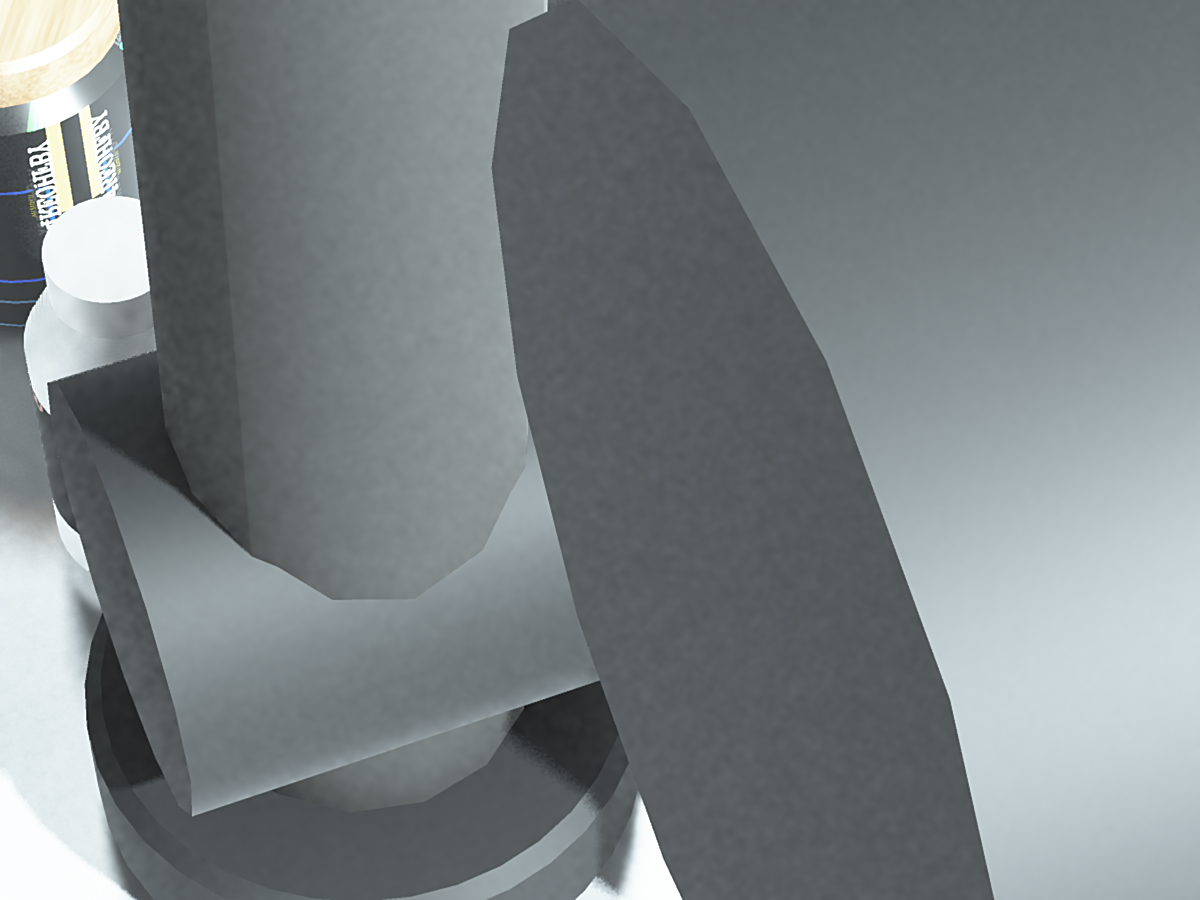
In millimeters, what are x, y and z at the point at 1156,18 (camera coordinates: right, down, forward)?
(36, -28, 247)

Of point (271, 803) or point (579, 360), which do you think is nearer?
point (579, 360)

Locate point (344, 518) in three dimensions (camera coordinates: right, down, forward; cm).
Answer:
(-4.9, 1.3, 74.3)

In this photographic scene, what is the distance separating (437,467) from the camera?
0.736 metres

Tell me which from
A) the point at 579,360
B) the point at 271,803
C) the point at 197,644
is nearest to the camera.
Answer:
the point at 579,360

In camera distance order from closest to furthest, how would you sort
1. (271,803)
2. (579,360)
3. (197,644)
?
(579,360), (197,644), (271,803)

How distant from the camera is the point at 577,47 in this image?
0.868 ft

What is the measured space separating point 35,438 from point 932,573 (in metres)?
0.732

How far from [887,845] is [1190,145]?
5.0cm

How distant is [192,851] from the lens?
83.7cm

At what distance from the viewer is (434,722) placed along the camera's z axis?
0.803 m

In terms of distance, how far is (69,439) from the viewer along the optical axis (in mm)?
803

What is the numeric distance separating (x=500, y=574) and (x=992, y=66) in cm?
53.8

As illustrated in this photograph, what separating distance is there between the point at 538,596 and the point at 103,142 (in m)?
0.199

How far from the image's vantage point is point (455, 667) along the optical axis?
0.787m

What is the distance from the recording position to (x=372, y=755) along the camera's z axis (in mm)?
807

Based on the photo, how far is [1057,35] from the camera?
246mm

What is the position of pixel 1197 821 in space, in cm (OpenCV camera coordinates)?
(3.6, 2.3, 23.5)

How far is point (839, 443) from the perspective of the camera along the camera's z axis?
0.766 ft

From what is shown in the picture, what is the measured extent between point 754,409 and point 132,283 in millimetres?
605

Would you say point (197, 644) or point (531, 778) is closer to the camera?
point (197, 644)

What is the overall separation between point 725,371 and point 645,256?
1.4 cm

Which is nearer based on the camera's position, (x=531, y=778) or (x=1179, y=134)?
(x=1179, y=134)
